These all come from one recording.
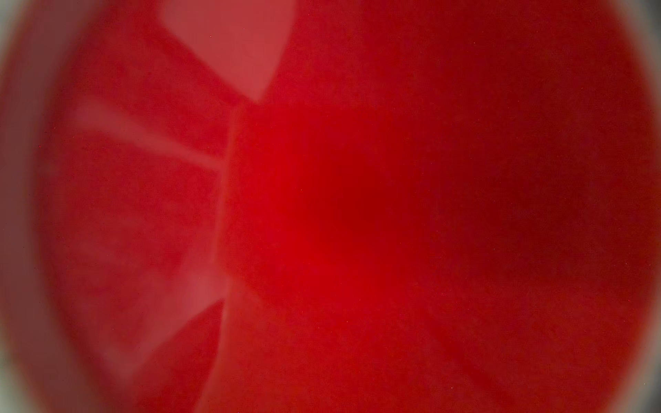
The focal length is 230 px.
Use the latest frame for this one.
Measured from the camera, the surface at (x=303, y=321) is 2 inches away.
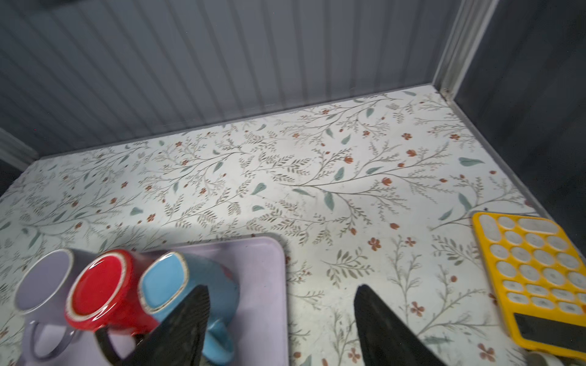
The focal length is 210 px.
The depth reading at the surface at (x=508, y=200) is 11 inches.
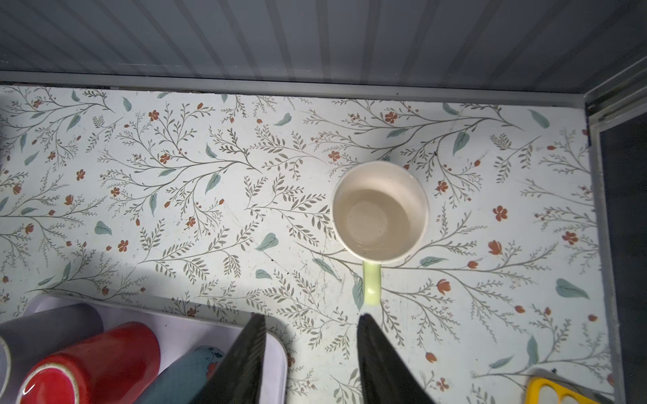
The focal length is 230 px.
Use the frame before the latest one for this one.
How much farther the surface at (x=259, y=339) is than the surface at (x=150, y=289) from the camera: 2 inches.
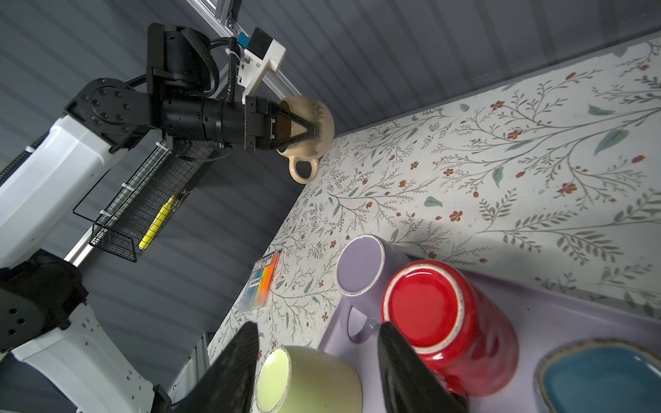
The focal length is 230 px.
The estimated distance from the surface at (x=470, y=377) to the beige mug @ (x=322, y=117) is 13 inches.
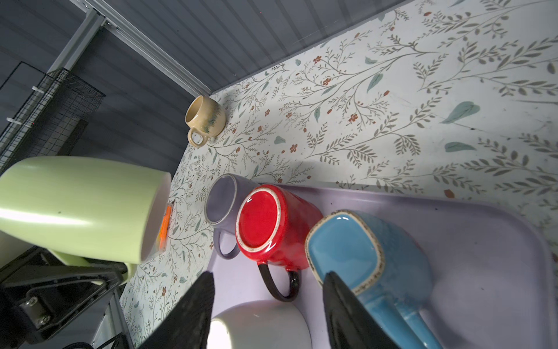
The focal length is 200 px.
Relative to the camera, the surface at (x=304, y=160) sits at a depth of 13 inches.
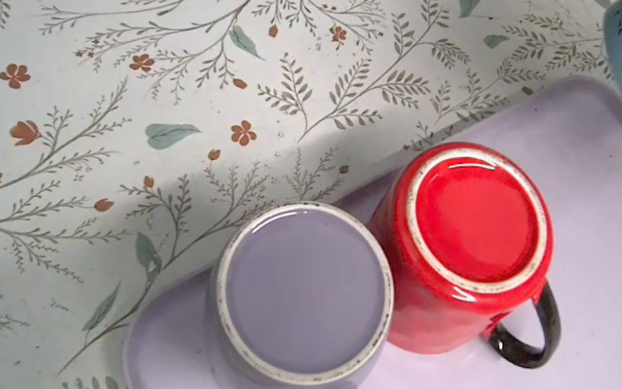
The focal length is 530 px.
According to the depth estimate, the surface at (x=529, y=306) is 13 inches from the camera.
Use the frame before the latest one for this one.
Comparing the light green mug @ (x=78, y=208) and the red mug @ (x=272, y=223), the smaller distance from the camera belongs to the light green mug.
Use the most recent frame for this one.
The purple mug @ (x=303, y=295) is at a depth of 9 inches.
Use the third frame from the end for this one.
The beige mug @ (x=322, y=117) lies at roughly 14 inches from the camera.
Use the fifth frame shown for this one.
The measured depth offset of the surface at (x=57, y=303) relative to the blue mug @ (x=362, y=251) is 2 inches.
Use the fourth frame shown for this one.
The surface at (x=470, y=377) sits 7 inches from the camera.
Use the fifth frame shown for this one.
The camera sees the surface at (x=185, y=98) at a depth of 31 inches.
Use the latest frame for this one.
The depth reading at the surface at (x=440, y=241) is 9 inches.
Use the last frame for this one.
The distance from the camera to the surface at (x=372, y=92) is 15 inches.
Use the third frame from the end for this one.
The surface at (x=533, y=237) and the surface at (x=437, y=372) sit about 7 inches from each other.
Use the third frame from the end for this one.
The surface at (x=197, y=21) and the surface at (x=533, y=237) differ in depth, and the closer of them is the surface at (x=533, y=237).
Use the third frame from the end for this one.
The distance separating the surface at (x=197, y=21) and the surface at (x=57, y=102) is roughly 15 inches.
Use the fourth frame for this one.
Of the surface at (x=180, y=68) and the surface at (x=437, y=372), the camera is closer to the surface at (x=437, y=372).
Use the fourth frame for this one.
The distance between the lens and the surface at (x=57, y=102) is 21 inches.
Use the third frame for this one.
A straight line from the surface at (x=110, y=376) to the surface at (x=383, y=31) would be 18 inches long.
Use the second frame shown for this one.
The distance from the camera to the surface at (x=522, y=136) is 13 inches.
